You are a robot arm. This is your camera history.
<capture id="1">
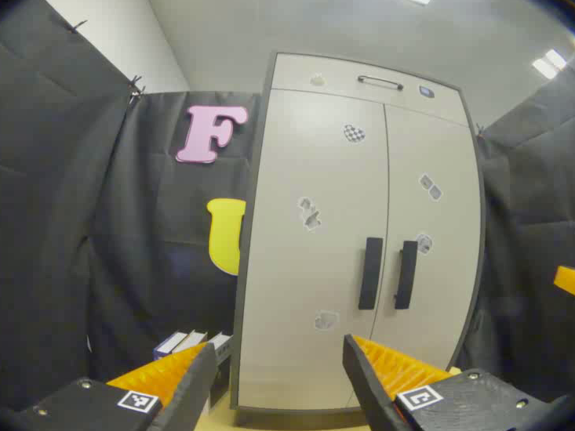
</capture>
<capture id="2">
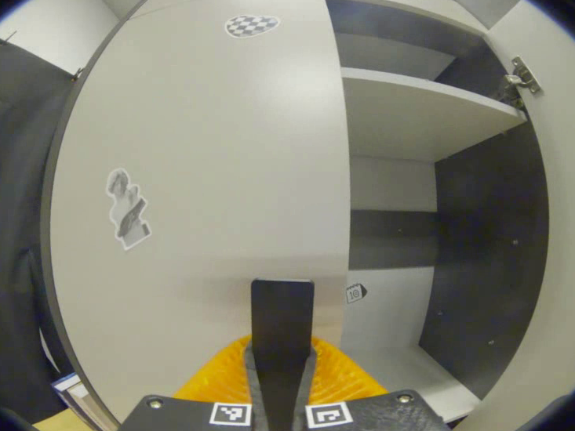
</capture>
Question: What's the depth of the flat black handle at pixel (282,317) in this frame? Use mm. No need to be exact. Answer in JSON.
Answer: {"estimate_mm": 114}

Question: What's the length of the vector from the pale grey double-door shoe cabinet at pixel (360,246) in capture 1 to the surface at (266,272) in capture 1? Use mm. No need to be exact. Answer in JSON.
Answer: {"estimate_mm": 191}

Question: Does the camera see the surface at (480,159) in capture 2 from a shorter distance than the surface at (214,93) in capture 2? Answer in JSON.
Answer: {"estimate": false}

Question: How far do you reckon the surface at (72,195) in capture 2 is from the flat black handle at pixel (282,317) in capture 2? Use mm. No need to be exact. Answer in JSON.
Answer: {"estimate_mm": 212}

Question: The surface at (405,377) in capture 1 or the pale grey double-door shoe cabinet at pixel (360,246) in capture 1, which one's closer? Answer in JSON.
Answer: {"estimate": "surface at (405,377) in capture 1"}

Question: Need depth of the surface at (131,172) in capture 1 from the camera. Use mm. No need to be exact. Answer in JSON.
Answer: {"estimate_mm": 948}

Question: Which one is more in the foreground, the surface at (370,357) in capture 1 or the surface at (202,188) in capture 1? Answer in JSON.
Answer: {"estimate": "surface at (370,357) in capture 1"}

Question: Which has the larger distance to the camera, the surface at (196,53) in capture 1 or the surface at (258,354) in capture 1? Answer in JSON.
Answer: {"estimate": "surface at (196,53) in capture 1"}

